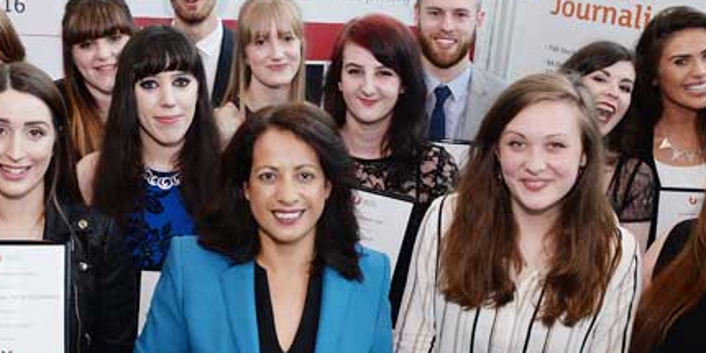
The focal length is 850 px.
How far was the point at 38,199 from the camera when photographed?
7.50 feet

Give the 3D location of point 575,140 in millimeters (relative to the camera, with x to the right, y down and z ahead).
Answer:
(590, -95, 2302)

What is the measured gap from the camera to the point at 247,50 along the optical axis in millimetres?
3483

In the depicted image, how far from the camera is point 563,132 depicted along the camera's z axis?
2.28 metres

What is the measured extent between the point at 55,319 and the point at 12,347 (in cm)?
12

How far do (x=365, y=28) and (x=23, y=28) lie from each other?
220 cm

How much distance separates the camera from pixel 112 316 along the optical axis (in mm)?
2279

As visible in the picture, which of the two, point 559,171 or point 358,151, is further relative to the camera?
point 358,151

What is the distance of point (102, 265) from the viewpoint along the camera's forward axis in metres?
2.27

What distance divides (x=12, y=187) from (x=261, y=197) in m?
0.65

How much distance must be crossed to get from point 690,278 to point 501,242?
488 mm

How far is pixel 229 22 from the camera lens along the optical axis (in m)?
4.88

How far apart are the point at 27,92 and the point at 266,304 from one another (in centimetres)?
84

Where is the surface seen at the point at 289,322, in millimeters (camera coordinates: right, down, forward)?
(-164, 377, 2185)

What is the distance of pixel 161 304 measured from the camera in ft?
7.11

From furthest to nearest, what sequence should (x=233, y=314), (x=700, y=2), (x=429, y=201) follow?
(x=700, y=2)
(x=429, y=201)
(x=233, y=314)

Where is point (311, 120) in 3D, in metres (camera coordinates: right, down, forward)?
(-0.11, -0.14, 2.18)

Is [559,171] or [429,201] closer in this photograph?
[559,171]

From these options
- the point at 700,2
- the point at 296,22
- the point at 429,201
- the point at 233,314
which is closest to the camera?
the point at 233,314

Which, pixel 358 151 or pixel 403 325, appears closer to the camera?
pixel 403 325

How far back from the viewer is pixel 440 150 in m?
3.02

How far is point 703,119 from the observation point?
10.8 feet

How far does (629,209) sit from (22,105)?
2.08 meters
